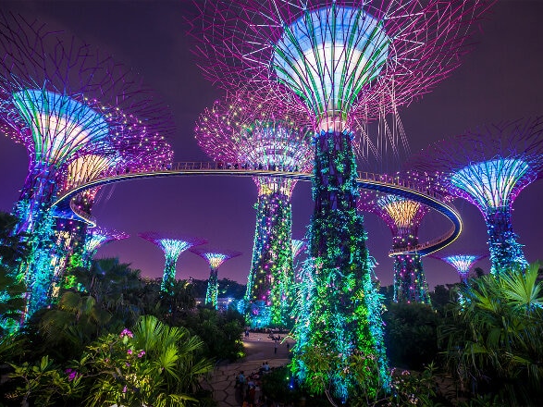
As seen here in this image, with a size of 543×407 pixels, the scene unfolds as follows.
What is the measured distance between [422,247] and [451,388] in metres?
23.2

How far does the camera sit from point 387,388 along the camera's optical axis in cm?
956

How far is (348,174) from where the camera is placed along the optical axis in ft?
38.3

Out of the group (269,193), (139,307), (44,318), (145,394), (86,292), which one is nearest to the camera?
(145,394)

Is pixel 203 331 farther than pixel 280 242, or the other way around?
pixel 280 242

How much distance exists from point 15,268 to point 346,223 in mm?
14086

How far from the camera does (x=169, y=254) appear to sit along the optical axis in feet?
132

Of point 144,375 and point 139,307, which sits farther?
point 139,307

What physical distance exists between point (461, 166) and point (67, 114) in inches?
1091

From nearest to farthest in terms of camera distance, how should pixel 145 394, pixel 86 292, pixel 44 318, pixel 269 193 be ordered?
pixel 145 394 < pixel 44 318 < pixel 86 292 < pixel 269 193

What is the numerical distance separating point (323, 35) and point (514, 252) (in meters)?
19.8

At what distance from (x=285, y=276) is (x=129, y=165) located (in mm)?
18224

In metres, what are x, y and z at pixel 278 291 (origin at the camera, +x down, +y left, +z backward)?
(7.71, -0.66, -26.19)

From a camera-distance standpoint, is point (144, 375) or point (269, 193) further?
point (269, 193)

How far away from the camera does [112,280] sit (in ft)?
46.2

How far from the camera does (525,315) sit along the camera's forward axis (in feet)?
22.9

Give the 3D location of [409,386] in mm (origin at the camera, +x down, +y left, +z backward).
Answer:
(3784, -2859, -6201)

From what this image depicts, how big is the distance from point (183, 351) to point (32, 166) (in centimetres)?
1543

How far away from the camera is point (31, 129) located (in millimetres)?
16976

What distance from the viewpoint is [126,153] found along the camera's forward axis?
73.5 feet

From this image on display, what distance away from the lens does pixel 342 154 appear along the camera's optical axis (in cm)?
1196

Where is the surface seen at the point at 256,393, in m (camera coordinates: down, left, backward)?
(7.44, 0.57, -11.75)

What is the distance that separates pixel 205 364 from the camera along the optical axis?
27.9 feet
